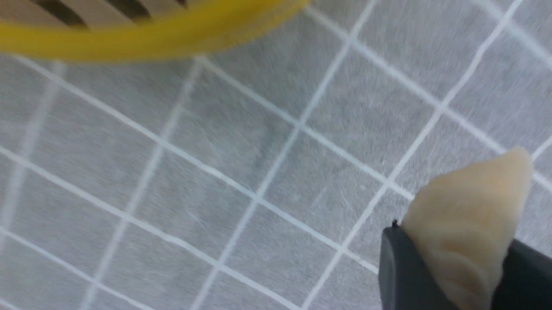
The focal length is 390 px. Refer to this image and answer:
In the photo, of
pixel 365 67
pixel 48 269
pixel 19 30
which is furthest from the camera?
pixel 48 269

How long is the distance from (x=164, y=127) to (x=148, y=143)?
11mm

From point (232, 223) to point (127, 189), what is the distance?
0.169ft

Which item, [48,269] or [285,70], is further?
[48,269]

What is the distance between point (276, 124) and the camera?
17.4cm

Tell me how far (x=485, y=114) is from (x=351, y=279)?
9.9 centimetres

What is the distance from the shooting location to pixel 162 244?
0.630 ft

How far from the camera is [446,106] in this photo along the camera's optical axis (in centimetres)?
17.0

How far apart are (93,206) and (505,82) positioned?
0.632 feet

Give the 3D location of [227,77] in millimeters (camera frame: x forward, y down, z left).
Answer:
(167, -36, 24)

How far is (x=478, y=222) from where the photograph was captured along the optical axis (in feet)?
0.31

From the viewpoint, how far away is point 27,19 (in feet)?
0.48

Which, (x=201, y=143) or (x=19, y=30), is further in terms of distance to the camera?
(x=201, y=143)

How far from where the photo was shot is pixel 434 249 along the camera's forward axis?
0.304 ft

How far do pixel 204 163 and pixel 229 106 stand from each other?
29mm

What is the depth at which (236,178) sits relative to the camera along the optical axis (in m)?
0.18

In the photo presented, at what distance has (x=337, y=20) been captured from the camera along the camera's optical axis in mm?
159

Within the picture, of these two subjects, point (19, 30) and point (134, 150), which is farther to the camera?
point (134, 150)

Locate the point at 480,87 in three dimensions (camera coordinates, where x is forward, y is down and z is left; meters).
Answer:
(0.167, -0.032, -0.084)

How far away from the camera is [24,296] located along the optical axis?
0.20 m

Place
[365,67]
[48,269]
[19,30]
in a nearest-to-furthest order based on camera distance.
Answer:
[19,30]
[365,67]
[48,269]

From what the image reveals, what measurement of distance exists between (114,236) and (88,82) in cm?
7.4

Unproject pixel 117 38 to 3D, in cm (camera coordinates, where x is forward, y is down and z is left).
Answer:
(10.1, -3.2, 4.3)
